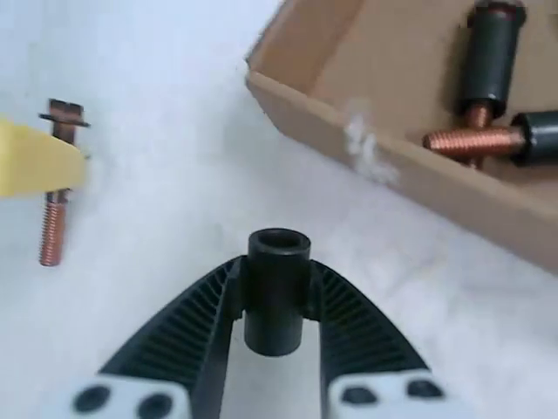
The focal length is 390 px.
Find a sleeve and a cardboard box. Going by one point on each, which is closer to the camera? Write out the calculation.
Sleeve: at (277, 292), depth ≈ 11.6 cm
Cardboard box: at (418, 187), depth ≈ 13.7 cm
Depths: 11.6 < 13.7
Answer: sleeve
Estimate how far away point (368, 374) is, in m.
0.08
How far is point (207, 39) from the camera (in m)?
0.20
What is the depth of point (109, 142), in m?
0.20
